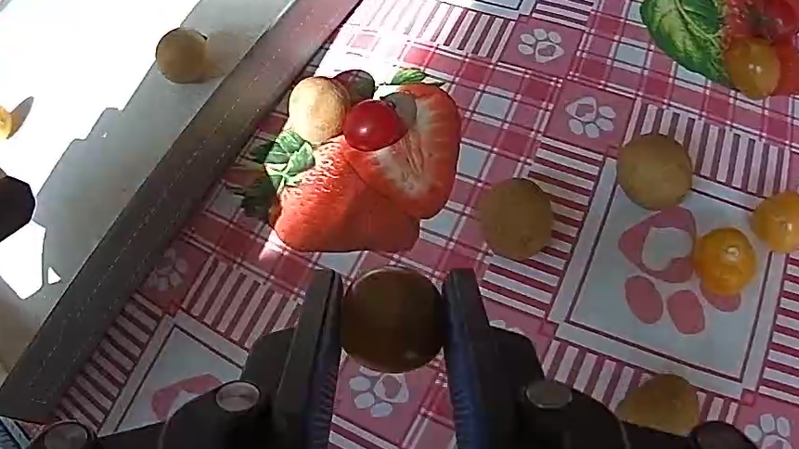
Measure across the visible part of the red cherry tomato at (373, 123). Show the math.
Real span ≈ 2.2 cm
Edges: (344, 136), (398, 113)
Span in pixels = sqrt((398 - 344)^2 + (136 - 113)^2) = 59 px
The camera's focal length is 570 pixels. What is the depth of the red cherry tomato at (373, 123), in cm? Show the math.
Depth = focal length * real span / span in pixels = 570 * 2.2 / 59 = 21.3 cm
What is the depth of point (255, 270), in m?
0.201
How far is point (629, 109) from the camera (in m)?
0.205
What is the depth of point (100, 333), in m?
0.194
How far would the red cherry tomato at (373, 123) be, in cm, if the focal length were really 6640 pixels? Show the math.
Depth = focal length * real span / span in pixels = 6640 * 2.2 / 59 = 247.6 cm
